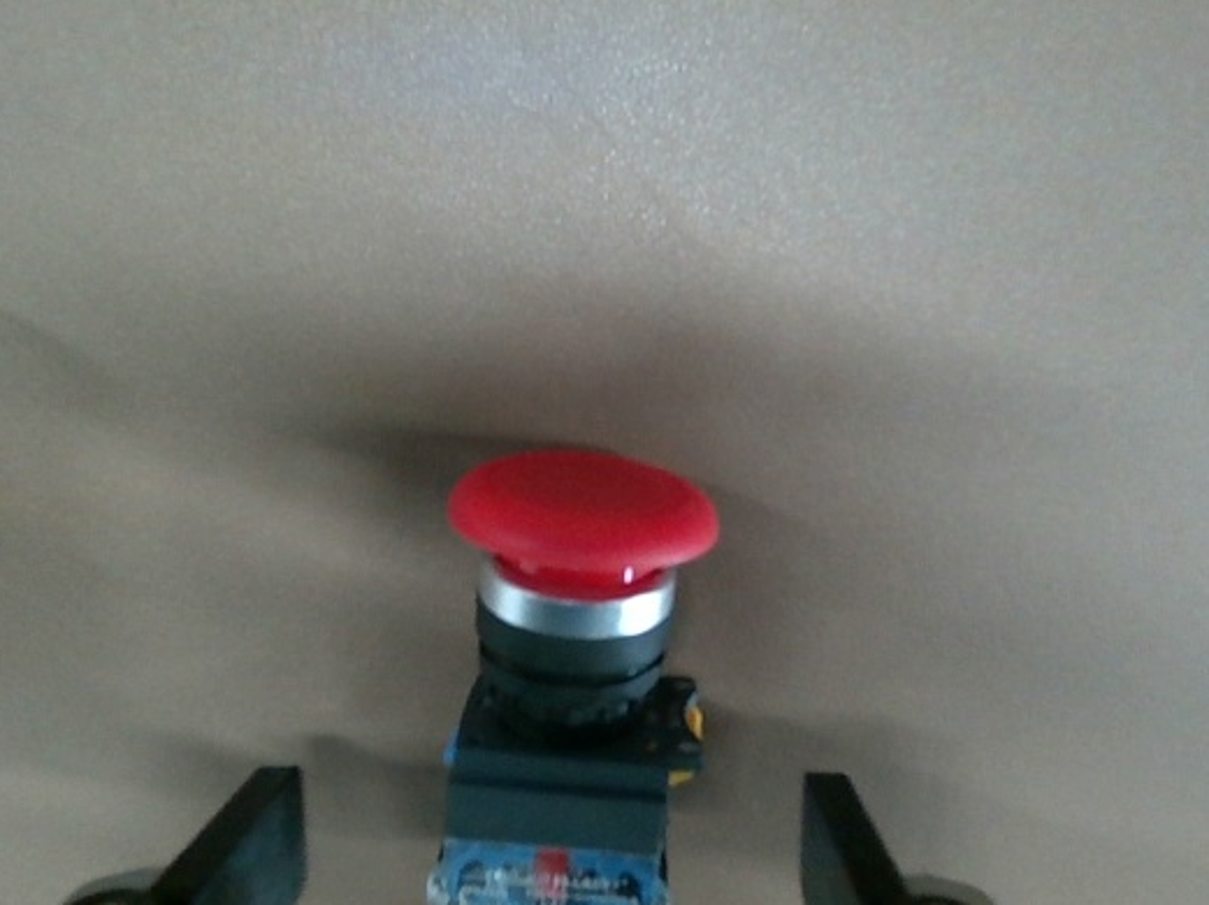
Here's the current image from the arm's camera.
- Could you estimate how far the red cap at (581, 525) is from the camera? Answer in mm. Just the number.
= 122
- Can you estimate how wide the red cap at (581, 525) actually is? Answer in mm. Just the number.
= 38
